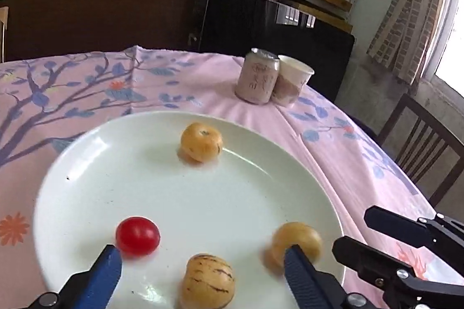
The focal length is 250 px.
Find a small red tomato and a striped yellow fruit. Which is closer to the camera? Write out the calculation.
Small red tomato: pixel (137, 236), depth ≈ 16.5 cm
Striped yellow fruit: pixel (208, 289), depth ≈ 13.6 cm
Compare the depths: 13.6 < 16.5
Answer: striped yellow fruit
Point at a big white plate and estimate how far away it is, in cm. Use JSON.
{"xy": [164, 176], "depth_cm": 24.6}
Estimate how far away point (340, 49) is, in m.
1.206
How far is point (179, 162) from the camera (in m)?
0.263
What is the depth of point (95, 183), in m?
0.214
